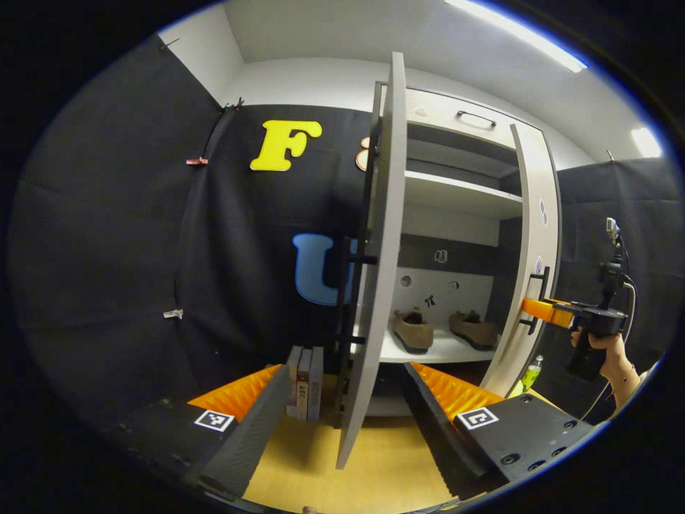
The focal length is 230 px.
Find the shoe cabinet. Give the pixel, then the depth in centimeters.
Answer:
[459,214], 70.0 centimeters

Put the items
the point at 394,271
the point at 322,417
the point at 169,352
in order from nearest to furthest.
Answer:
the point at 394,271 < the point at 322,417 < the point at 169,352

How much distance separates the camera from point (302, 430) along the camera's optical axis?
453mm

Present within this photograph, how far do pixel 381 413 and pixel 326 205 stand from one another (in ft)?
2.79

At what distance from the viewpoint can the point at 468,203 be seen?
575 mm

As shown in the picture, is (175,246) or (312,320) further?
(312,320)

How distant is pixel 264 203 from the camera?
2.843ft

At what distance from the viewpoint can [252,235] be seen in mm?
853

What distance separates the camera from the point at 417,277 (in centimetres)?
71.6

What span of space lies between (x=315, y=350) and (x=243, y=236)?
55.8 centimetres

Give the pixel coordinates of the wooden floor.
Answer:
[352, 478]

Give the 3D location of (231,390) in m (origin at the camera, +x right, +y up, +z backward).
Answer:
(-0.061, -0.082, -0.093)

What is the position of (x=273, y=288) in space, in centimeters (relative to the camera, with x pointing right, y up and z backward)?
(-27.6, -14.0, -87.6)

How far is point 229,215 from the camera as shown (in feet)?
2.68

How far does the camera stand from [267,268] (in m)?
0.87

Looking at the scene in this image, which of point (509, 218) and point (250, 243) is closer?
point (509, 218)

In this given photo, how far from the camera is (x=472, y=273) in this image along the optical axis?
0.70 m

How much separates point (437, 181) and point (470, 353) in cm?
47.8

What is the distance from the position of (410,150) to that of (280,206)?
553 millimetres
